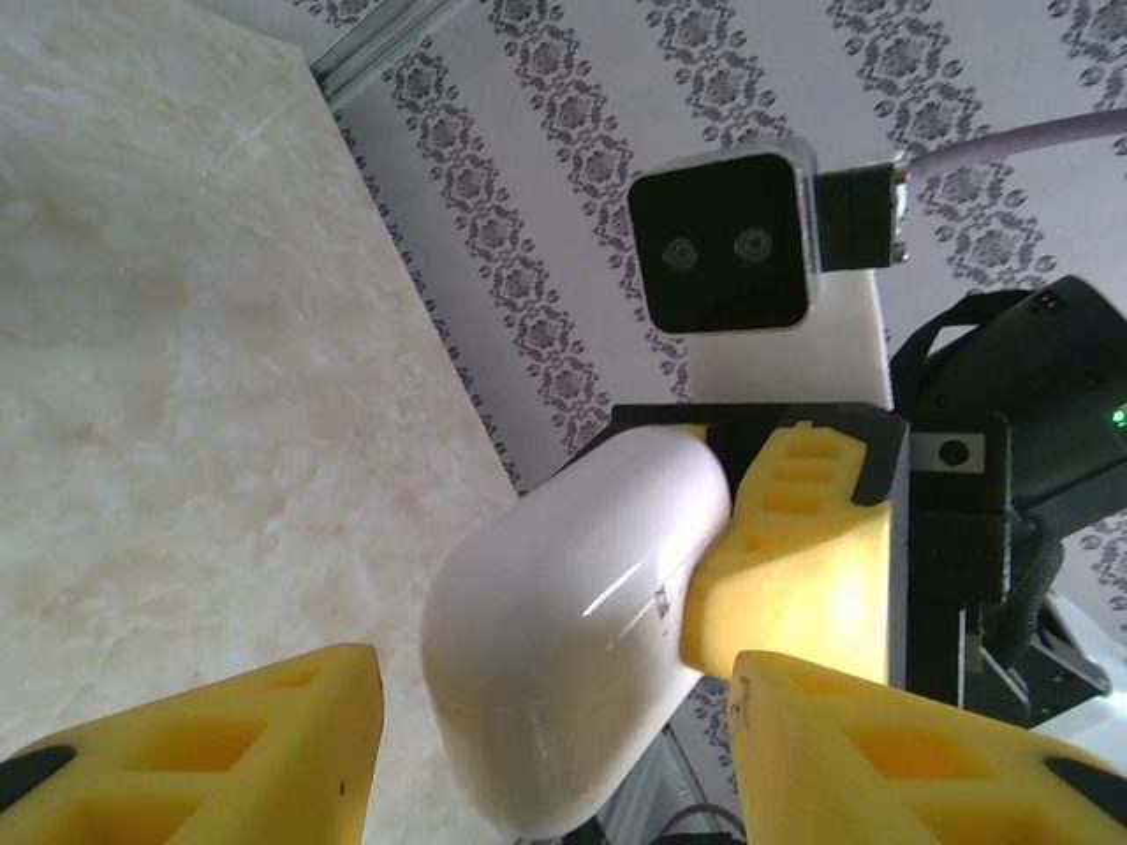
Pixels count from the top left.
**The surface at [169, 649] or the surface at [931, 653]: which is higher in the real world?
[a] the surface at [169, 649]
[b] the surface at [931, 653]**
b

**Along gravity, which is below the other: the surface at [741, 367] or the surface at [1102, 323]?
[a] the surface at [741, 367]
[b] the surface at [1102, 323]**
a

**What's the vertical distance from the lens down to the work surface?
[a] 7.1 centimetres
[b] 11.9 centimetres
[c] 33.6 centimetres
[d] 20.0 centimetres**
c

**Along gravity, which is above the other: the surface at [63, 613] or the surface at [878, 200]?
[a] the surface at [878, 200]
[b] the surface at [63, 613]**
a

